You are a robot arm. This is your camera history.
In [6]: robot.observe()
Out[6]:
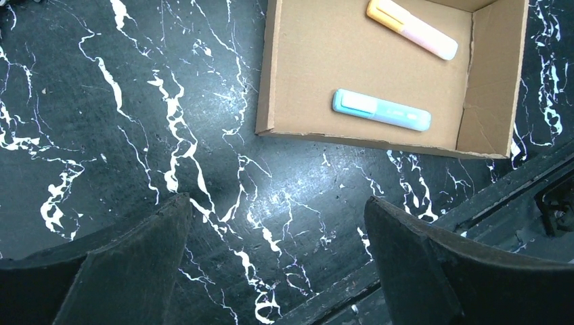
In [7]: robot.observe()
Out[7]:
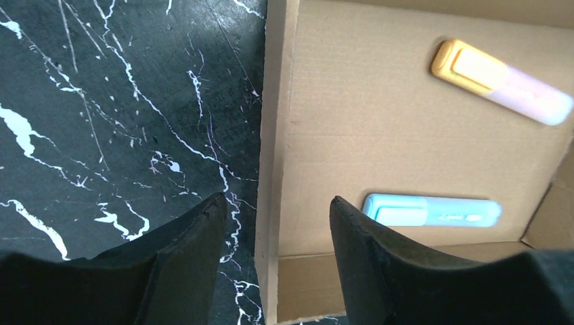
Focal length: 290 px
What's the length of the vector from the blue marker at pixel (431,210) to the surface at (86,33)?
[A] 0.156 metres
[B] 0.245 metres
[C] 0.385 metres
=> [B] 0.245 metres
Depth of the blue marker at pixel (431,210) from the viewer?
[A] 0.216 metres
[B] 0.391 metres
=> [A] 0.216 metres
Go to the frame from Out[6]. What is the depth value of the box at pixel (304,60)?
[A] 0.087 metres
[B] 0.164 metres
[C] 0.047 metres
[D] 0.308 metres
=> [D] 0.308 metres
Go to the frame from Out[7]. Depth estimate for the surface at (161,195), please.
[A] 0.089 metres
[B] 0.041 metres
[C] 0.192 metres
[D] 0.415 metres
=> [C] 0.192 metres
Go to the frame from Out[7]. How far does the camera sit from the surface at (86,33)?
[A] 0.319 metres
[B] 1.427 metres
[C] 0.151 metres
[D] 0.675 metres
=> [C] 0.151 metres
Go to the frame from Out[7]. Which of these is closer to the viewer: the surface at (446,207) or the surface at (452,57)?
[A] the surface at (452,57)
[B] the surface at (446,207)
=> [A] the surface at (452,57)
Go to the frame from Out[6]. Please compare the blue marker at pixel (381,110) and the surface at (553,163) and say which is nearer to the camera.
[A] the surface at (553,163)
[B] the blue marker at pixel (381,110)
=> [B] the blue marker at pixel (381,110)
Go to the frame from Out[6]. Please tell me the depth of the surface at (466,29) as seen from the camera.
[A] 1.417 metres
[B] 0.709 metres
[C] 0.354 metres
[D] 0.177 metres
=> [C] 0.354 metres
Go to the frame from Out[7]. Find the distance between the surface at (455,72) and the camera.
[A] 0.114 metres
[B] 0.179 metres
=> [B] 0.179 metres
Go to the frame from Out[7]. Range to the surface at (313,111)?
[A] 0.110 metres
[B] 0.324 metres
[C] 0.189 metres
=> [C] 0.189 metres
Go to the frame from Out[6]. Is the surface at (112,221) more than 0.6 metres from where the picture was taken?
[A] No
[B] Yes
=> [A] No
